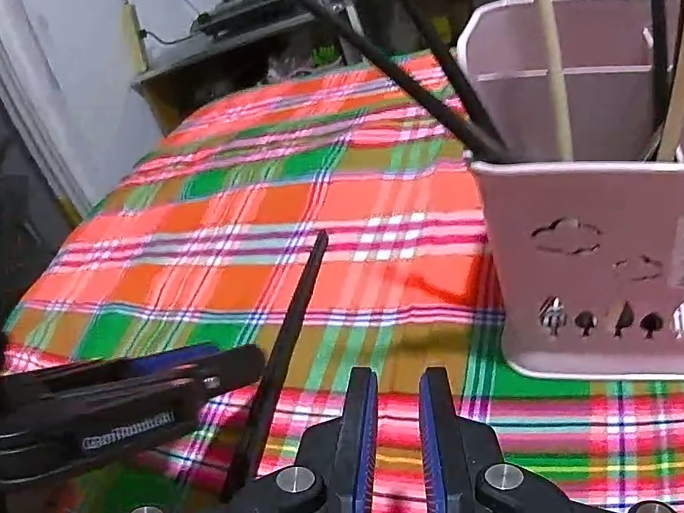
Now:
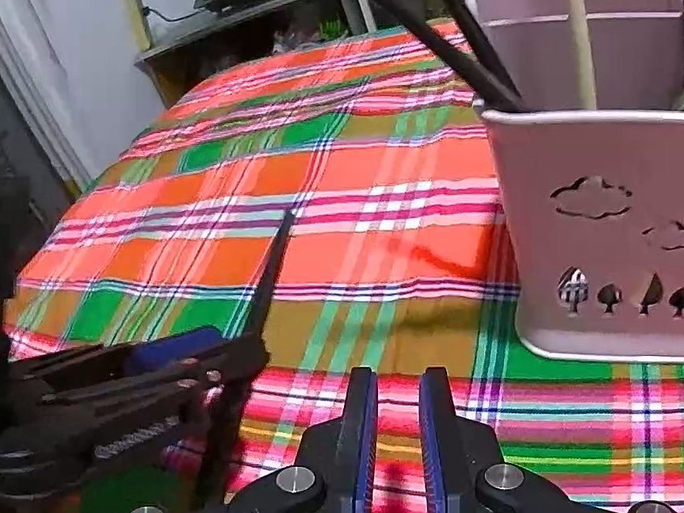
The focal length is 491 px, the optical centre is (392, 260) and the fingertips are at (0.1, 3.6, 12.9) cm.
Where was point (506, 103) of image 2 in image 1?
[491, 153]
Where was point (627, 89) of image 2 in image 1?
[601, 136]
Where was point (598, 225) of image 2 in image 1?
[573, 260]
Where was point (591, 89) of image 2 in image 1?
[567, 138]
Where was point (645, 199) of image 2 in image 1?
[614, 237]
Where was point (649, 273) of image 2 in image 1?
[621, 301]
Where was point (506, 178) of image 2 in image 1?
[491, 221]
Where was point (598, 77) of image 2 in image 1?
[574, 127]
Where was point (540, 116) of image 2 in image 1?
[521, 168]
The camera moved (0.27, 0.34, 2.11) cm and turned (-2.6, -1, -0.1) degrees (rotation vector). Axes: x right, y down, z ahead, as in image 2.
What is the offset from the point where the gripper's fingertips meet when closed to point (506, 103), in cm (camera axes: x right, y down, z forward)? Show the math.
Same point in image 1: (491, 153)
Lens distortion: too large to triangulate
Depth ≈ 13.1 cm
Right of the camera ≈ 3.2 cm
Down from the camera ≈ -4.5 cm
Offset = (right, down, depth) - fingertips = (3.2, -4.5, 13.1) - (0.1, 3.6, 12.9) = (3.1, -8.1, 0.2) cm
If I closed now, would that point be between the fingertips? no
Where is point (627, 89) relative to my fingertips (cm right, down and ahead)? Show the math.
Same point in image 1: (601, 136)
Lens distortion: too large to triangulate
Depth ≈ 14.5 cm
Right of the camera ≈ 8.0 cm
Down from the camera ≈ -5.8 cm
Offset = (right, down, depth) - fingertips = (8.0, -5.8, 14.5) - (0.1, 3.6, 12.9) = (7.9, -9.4, 1.6) cm
If I closed now, would that point be between the fingertips? no
